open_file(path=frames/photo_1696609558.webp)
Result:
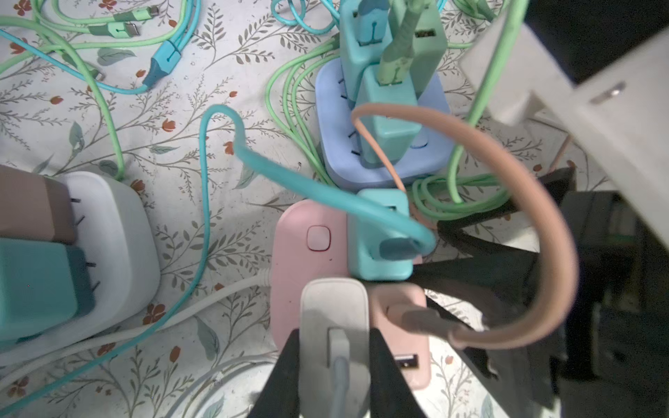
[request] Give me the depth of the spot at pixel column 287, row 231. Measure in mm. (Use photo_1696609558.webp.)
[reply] I'd say 153 millimetres.
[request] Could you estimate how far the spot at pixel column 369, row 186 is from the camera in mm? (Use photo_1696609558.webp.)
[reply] The spot at pixel column 369, row 186 sits about 171 millimetres away.
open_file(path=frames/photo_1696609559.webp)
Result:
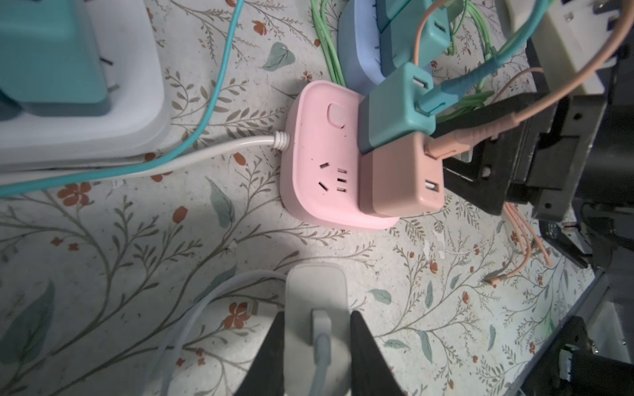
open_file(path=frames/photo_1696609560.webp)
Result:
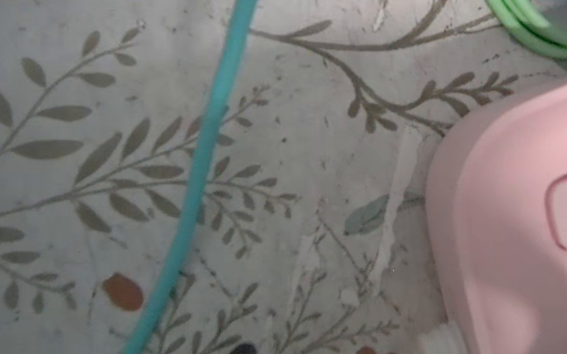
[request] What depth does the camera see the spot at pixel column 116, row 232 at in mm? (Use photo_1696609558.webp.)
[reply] 151 millimetres or so.
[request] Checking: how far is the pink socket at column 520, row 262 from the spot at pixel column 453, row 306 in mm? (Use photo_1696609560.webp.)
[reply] My estimate is 20 millimetres.
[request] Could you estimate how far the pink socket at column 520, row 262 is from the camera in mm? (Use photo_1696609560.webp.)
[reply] I'd say 96 millimetres.
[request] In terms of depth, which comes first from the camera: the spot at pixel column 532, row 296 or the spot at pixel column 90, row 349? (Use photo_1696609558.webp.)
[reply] The spot at pixel column 532, row 296 is nearer.
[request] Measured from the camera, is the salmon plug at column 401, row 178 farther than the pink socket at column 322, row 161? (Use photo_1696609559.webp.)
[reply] no
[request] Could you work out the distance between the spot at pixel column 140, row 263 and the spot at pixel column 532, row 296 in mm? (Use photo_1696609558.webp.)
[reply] About 207 millimetres, straight-line.
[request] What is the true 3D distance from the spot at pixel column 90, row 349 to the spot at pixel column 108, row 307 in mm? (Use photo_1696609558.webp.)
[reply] It comes to 54 millimetres.
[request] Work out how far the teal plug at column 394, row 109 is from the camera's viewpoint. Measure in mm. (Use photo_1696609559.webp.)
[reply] Maybe 134 millimetres.
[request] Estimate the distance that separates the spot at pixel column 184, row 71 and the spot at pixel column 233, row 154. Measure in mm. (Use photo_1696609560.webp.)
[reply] That's roughly 22 millimetres.
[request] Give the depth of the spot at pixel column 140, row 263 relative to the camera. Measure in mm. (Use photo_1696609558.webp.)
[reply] Looks like 156 millimetres.
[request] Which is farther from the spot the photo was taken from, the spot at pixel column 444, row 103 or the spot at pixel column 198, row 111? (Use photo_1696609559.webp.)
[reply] Looks like the spot at pixel column 198, row 111.
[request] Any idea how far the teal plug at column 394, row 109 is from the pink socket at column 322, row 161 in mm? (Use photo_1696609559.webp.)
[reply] I get 53 millimetres.
